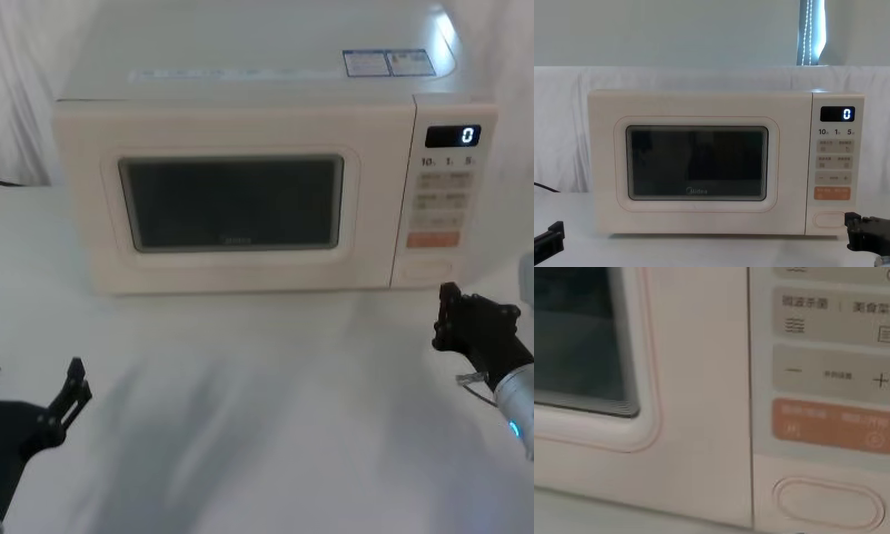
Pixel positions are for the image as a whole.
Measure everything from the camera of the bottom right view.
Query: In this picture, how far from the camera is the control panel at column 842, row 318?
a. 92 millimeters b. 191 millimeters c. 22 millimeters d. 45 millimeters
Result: b.
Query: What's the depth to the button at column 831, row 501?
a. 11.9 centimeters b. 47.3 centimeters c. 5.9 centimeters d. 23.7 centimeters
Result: d.
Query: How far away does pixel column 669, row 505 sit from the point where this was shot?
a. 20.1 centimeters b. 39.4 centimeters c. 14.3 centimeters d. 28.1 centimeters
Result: d.
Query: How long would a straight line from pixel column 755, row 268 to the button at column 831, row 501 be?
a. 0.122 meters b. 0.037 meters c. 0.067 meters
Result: a.
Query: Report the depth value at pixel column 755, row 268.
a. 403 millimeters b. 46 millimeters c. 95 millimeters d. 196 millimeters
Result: d.
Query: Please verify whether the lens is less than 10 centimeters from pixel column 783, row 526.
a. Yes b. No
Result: b.
